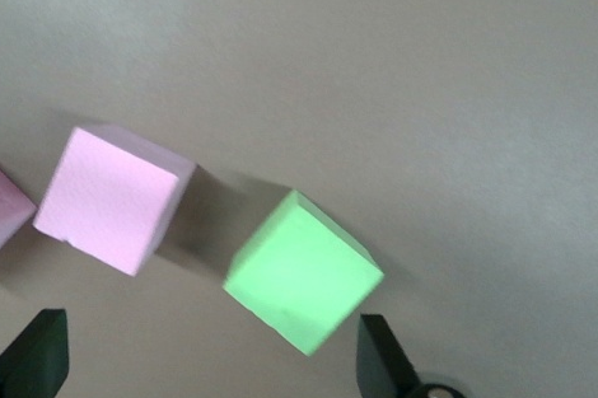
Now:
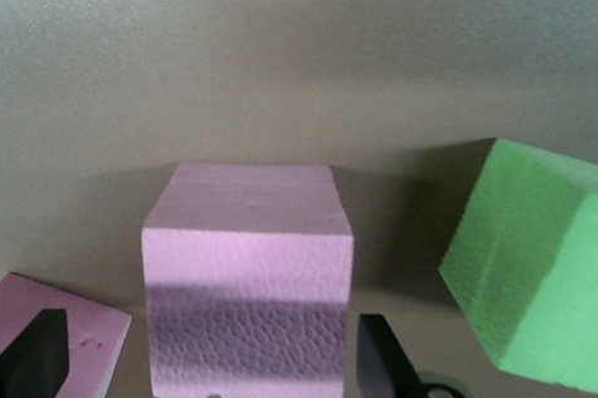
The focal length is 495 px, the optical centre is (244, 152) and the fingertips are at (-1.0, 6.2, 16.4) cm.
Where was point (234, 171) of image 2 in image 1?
[142, 139]
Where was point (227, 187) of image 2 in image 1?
[132, 139]
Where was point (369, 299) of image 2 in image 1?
[185, 257]
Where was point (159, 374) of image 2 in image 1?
[47, 208]
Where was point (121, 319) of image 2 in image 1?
[28, 203]
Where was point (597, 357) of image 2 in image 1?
[275, 304]
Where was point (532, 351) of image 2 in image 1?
[244, 285]
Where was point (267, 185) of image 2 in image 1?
[155, 150]
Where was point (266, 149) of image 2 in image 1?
[165, 138]
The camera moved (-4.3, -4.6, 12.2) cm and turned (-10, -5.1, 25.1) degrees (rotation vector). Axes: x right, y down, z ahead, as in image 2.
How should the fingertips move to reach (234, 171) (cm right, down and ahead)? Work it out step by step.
In image 1: (142, 139)
Lens distortion: small
Corrected for the turn = (142, 139) rotated by (10, 5.1, -25.1) degrees = (170, 90)
Disparity in y = 90 - 171 = -81 px
Pixels from centre = 90 - 152 = -62 px
Depth = (focal length * move down - pixels from centre * move ahead) / disparity = (495 * (-4.6) - (-62) * 12.2) / (-81) = (-2277 - (-756.4)) / (-81) = -1520.6 / (-81) = 18.8 cm
Right of the camera = (x - centre x) * depth / focal length = (234 - 244) * 18.8 / 495 = -0.4 cm
Down from the camera = (y - centre y) * depth / focal length = (171 - 152) * 18.8 / 495 = 0.7 cm
Offset = (right, down, depth) - fingertips = (-0.4, 0.7, 18.8) - (-1.0, 6.2, 16.4) = (0.6, -5.5, 2.4) cm
If I closed now, would that point be between the fingertips? no
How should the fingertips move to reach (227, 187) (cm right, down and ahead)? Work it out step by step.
In image 1: (132, 139)
Lens distortion: small
Corrected for the turn = (132, 139) rotated by (10, 5.1, -25.1) degrees = (162, 94)
Disparity in y = 94 - 187 = -93 px
Pixels from centre = 94 - 152 = -58 px
Depth = (focal length * move down - pixels from centre * move ahead) / disparity = (495 * (-4.6) - (-58) * 12.2) / (-93) = (-2277 - (-707.6)) / (-93) = -1569.4 / (-93) = 16.9 cm
Right of the camera = (x - centre x) * depth / focal length = (227 - 244) * 16.9 / 495 = -0.6 cm
Down from the camera = (y - centre y) * depth / focal length = (187 - 152) * 16.9 / 495 = 1.2 cm
Offset = (right, down, depth) - fingertips = (-0.6, 1.2, 16.9) - (-1.0, 6.2, 16.4) = (0.4, -5.0, 0.5) cm
If I closed now, would that point be between the fingertips? no
